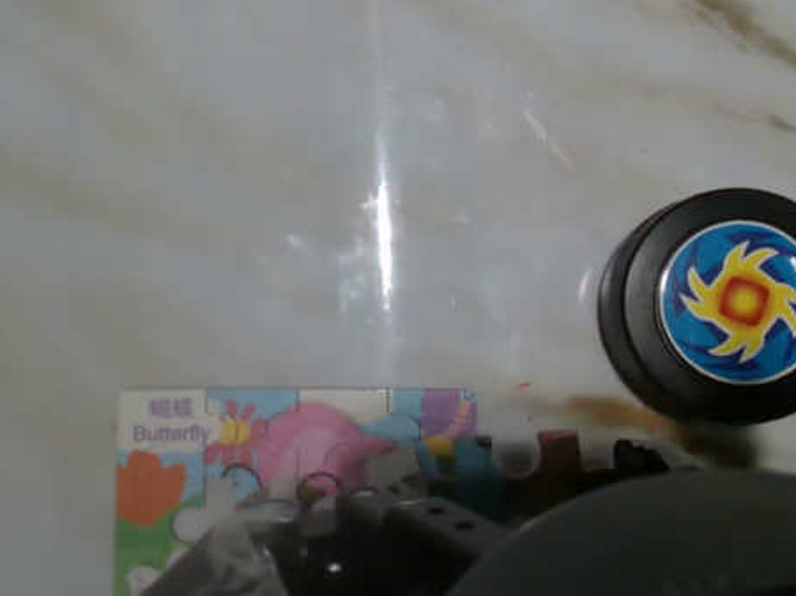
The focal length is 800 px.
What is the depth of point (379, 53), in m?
0.28
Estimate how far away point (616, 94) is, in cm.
28.0
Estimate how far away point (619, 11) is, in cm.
28.1
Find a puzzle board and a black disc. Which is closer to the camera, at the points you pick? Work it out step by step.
Puzzle board: pixel (213, 444), depth ≈ 27.1 cm
Black disc: pixel (727, 312), depth ≈ 24.3 cm
Comparison: 24.3 < 27.1
Closer: black disc
